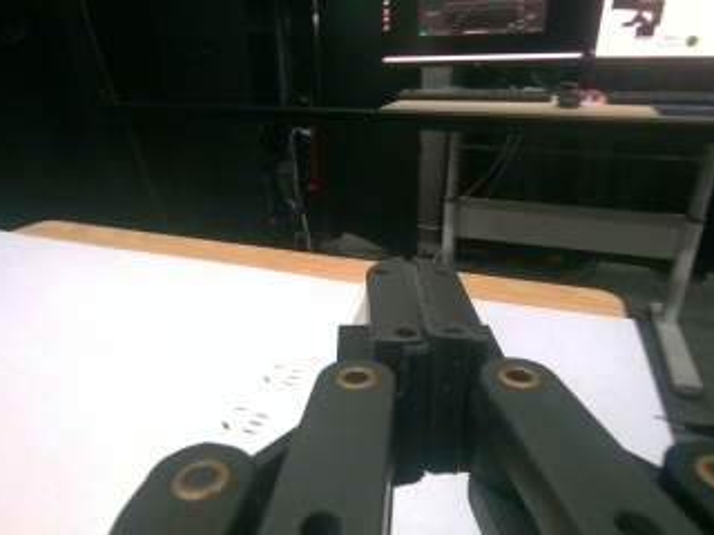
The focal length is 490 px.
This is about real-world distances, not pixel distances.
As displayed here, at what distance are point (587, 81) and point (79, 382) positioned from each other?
1892mm

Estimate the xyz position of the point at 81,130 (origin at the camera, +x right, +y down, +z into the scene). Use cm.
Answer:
(-82.8, -41.3, 144.4)

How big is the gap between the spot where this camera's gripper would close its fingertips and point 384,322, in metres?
0.029

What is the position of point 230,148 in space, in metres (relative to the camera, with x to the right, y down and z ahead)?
(-0.445, -0.422, 1.710)

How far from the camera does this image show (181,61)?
1503 millimetres

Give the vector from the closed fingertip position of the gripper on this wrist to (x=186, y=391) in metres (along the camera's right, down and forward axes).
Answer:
(-0.125, 0.079, 0.219)

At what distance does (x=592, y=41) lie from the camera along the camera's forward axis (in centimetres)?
145.1

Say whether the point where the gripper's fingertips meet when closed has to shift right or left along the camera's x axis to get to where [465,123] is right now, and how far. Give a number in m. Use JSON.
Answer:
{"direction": "right", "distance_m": 0.246}

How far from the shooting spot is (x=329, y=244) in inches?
96.19

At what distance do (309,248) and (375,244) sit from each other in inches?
12.35

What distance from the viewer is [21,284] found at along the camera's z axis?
49.0 cm

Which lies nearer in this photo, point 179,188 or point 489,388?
point 489,388

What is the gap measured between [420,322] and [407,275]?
0.094ft

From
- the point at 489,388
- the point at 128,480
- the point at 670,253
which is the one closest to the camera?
the point at 489,388

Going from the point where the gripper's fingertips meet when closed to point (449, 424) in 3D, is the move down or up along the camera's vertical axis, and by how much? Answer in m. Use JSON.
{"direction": "down", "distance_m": 0.019}

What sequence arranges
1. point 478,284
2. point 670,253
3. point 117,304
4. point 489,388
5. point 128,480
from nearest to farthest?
point 489,388, point 128,480, point 117,304, point 478,284, point 670,253

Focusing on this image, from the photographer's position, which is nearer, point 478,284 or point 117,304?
point 117,304

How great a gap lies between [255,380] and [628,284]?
2114 mm

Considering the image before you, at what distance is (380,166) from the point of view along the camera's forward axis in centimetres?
211.7

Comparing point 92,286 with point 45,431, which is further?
point 92,286

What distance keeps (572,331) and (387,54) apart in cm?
147.2

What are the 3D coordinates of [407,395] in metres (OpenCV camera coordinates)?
(0.008, 0.020, 0.077)

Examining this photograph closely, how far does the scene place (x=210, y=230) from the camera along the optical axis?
1.770 meters

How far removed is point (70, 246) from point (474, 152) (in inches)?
72.95

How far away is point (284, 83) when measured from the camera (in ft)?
6.947

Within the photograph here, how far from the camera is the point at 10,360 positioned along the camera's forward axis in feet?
1.200

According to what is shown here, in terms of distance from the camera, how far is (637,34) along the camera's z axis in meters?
1.397
